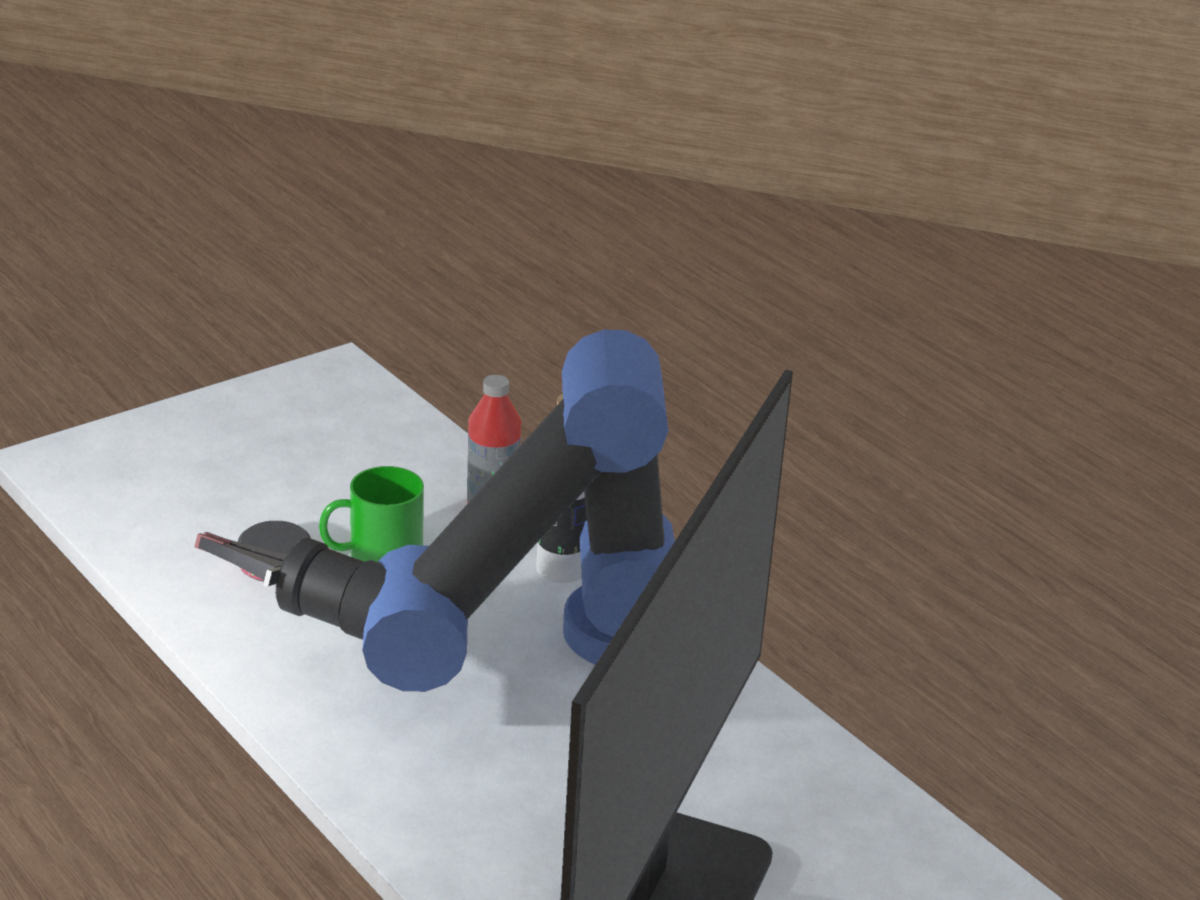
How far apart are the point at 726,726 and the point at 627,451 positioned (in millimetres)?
321

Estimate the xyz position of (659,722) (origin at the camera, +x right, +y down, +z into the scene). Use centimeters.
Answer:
(5.2, 23.9, 190.9)

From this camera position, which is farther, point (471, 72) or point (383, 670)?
point (471, 72)

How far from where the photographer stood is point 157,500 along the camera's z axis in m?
2.64

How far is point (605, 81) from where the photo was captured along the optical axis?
5109 mm

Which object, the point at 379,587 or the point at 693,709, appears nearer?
the point at 693,709

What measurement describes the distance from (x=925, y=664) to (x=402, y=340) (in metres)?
1.39

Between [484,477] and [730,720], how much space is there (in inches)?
18.18

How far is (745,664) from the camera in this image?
2212 mm

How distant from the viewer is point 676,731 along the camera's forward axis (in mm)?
1981

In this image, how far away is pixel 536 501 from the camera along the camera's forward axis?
2.26 meters

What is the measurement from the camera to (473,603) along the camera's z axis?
227.3cm

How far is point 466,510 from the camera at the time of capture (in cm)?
227.8

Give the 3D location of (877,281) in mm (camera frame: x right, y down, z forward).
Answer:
(609, -370, 4778)

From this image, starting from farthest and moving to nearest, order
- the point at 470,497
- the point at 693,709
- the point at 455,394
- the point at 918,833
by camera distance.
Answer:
1. the point at 455,394
2. the point at 470,497
3. the point at 918,833
4. the point at 693,709

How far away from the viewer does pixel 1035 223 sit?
16.319 ft

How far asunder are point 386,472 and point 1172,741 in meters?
1.55
